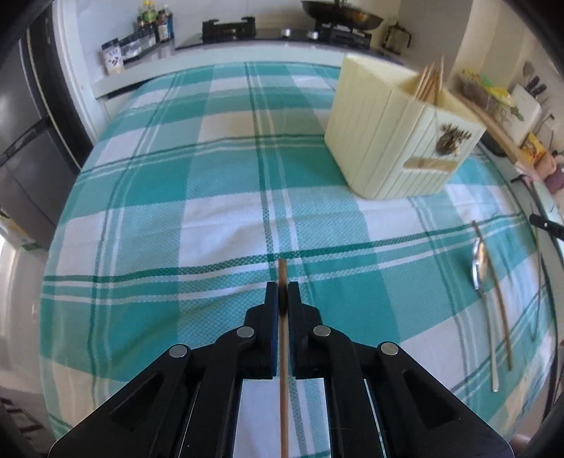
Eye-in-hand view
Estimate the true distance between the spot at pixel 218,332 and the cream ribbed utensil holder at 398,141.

210 millimetres

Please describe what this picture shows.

A black gripper is over a table with a teal and white checked cloth, with chopsticks, a spoon and a cream container on it and a kitchen counter with a stove behind.

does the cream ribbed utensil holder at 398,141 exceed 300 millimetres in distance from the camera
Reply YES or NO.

NO

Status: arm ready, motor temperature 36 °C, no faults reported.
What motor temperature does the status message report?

36 °C

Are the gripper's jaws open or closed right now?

Closed or nearly closed

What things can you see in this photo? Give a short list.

Checked tablecloth, cream holder, chopsticks, spoon, stove, pan

